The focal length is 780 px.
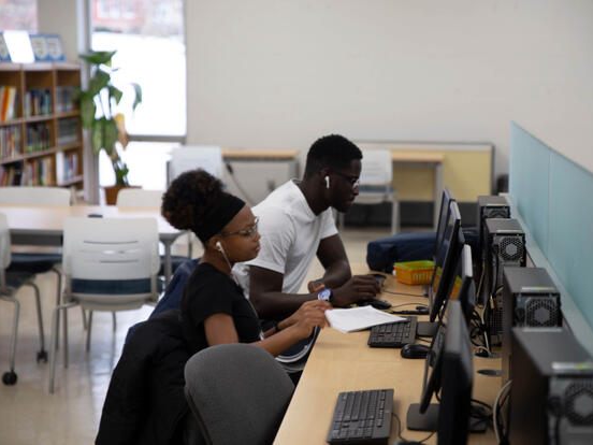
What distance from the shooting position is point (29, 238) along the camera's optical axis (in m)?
4.27

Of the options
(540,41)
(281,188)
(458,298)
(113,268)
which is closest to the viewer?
(458,298)

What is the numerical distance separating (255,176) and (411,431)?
633 cm

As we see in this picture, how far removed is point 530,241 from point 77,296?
2174mm

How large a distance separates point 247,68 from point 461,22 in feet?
7.56

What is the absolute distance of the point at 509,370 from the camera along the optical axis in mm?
1642

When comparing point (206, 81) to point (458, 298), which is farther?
point (206, 81)

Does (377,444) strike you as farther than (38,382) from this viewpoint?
No

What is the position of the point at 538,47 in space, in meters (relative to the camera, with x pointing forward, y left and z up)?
(7.96, -2.48, 1.78)

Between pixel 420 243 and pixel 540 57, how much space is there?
17.2 ft

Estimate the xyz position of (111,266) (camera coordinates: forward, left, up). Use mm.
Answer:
(3746, 888, -208)

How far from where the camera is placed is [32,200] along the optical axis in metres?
5.07

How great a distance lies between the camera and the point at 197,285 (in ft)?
7.17

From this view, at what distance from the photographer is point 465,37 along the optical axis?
8064 mm

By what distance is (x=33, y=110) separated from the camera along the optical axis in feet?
24.0

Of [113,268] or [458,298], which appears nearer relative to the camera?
[458,298]

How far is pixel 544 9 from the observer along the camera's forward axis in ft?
25.9

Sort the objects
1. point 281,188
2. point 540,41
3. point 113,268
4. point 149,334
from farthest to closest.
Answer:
point 540,41, point 113,268, point 281,188, point 149,334

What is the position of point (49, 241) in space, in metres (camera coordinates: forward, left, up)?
(4.28, 1.35, -0.10)

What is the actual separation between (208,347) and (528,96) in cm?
684

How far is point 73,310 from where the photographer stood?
5.19 m

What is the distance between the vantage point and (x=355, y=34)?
8.24 meters

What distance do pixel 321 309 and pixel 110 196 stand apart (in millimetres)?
6080
